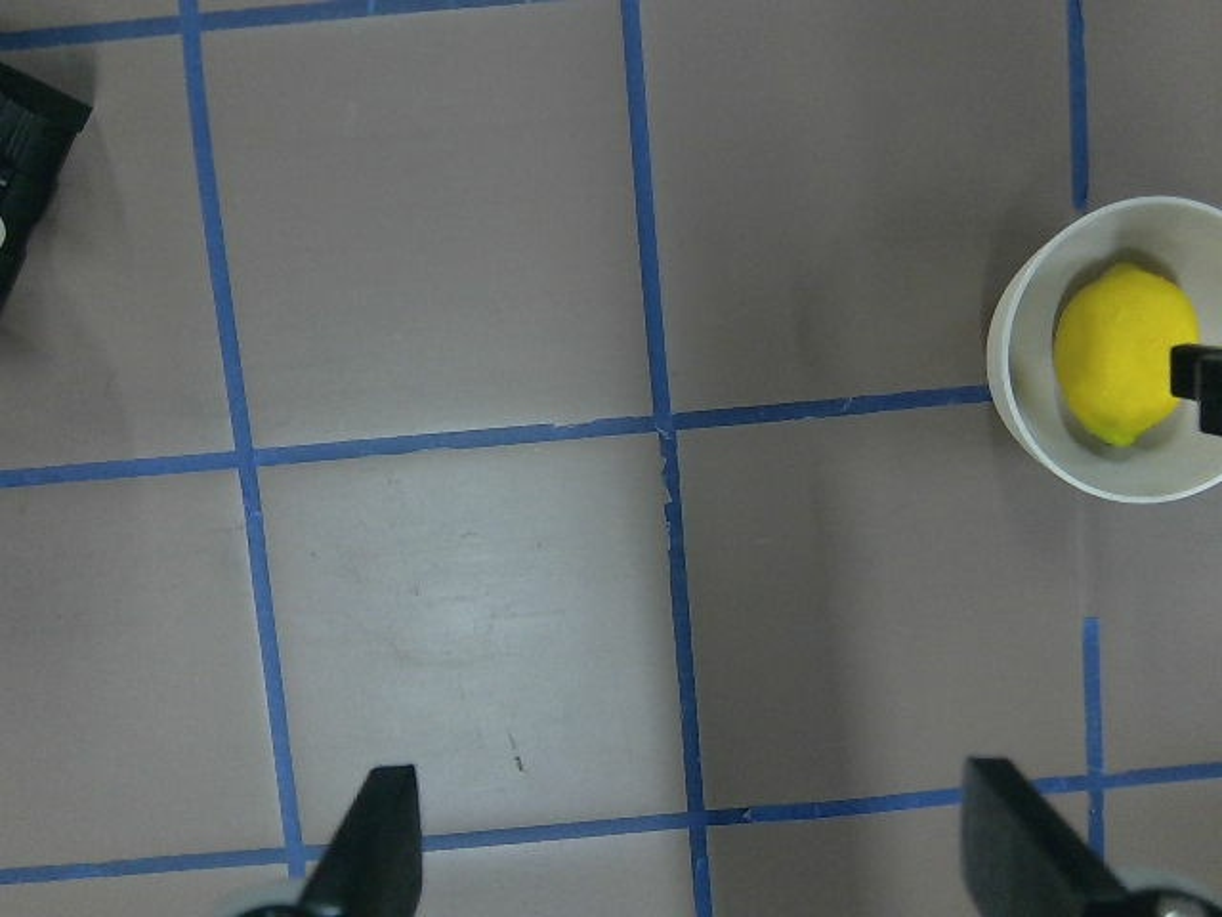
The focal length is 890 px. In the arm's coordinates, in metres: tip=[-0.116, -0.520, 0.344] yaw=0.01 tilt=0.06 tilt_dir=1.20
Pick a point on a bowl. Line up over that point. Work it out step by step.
Bowl: pixel (1169, 237)
Spot straight below the gripper: (630, 525)
Error right in the picture ≈ 0.279 m
Error up in the picture ≈ 0.150 m
Picture right, in the arm's axes = (cos(yaw), sin(yaw)) = (cos(0.01), sin(0.01)) = (1.000, 0.010)
Picture up, in the arm's axes = (-sin(yaw), cos(yaw)) = (-0.010, 1.000)
Move = error right × picture right + error up × picture up = 0.279 × (1.000, 0.010) + 0.150 × (-0.010, 1.000) = (0.278, 0.153) m
New position = tip + move = (-0.116, -0.520) + (0.278, 0.153) = (0.162, -0.367) m
Distance to move = √(0.278² + 0.153²) = 0.317 m
Already lined up (within 0.02 m)? 0.317 ≥ 0.02, so no
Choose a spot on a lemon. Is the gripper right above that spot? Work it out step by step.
Lemon: pixel (1121, 323)
Spot straight below the gripper: (630, 525)
Error right in the picture ≈ 0.249 m
Error up in the picture ≈ 0.106 m
Picture right, in the arm's axes = (cos(yaw), sin(yaw)) = (cos(0.01), sin(0.01)) = (1.000, 0.010)
Picture up, in the arm's axes = (-sin(yaw), cos(yaw)) = (-0.010, 1.000)
Move = error right × picture right + error up × picture up = 0.249 × (1.000, 0.010) + 0.106 × (-0.010, 1.000) = (0.248, 0.108) m
New position = tip + move = (-0.116, -0.520) + (0.248, 0.108) = (0.132, -0.412) m
Distance to move = √(0.248² + 0.108²) = 0.270 m
Lined up (within 0.02 m)? 0.270 ≥ 0.02, so no
